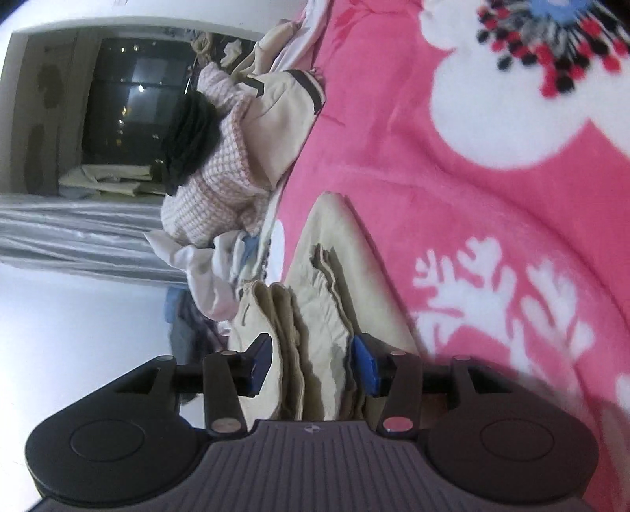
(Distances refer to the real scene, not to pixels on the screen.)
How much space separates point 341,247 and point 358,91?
6.21 inches

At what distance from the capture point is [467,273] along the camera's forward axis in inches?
4.53

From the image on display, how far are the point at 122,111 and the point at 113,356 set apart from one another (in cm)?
277.7

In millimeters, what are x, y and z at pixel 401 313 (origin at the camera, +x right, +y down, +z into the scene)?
(46, 23, 147)

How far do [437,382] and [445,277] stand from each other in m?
0.06

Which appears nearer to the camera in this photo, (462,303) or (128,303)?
(462,303)

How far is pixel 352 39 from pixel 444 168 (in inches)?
9.64

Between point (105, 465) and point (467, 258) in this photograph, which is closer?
point (105, 465)

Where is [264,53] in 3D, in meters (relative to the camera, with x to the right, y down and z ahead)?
(-0.081, -0.352, 0.382)

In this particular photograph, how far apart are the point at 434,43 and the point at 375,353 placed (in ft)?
0.65

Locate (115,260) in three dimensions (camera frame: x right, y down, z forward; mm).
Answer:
(-1310, -52, 1632)

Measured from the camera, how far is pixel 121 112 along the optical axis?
2504 mm

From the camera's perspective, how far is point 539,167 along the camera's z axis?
0.279 ft

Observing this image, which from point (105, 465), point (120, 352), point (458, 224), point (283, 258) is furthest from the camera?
point (120, 352)

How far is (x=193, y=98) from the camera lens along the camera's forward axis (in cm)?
40.0

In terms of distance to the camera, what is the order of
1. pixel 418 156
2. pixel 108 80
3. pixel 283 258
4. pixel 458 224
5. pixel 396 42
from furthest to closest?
pixel 108 80 > pixel 283 258 > pixel 396 42 > pixel 418 156 > pixel 458 224

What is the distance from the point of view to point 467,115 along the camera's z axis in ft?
0.40

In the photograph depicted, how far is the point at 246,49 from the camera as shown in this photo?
5.102ft

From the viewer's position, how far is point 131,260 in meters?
1.67

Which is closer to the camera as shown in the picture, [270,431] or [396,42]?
[270,431]

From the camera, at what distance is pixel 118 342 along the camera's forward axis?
5.018 ft

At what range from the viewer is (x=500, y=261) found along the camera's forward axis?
0.10 metres

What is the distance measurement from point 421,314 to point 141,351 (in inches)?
73.79
